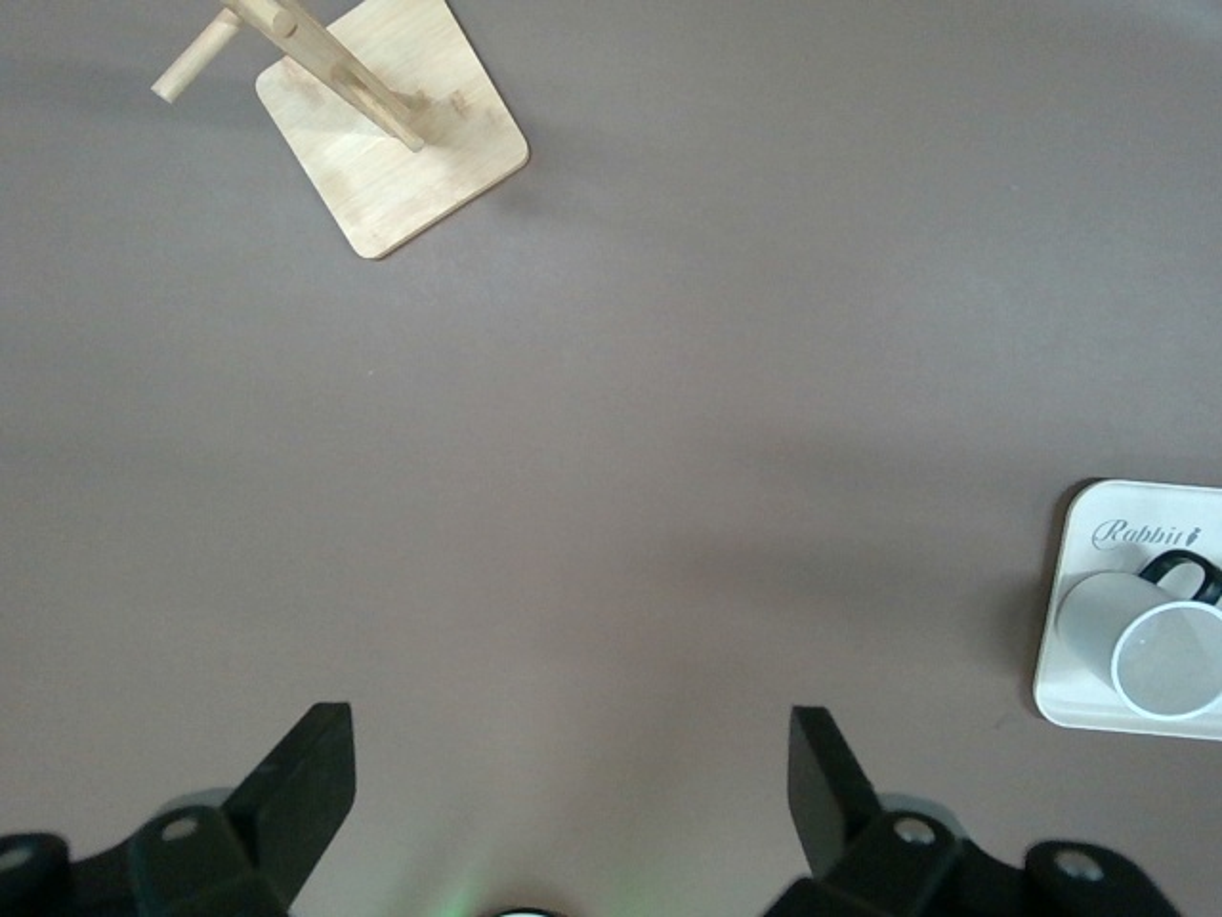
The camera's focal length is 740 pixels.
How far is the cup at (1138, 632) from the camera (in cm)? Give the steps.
True size ≈ 11.1 cm
Edges: (1138, 574), (1138, 713)
Apparent size = 713 - 574 = 139 px
Depth = focal length · true size / apparent size = 740 · 11.1 / 139 = 59.1 cm
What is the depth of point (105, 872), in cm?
10.4
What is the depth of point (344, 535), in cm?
64.2
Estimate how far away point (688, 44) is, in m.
0.56
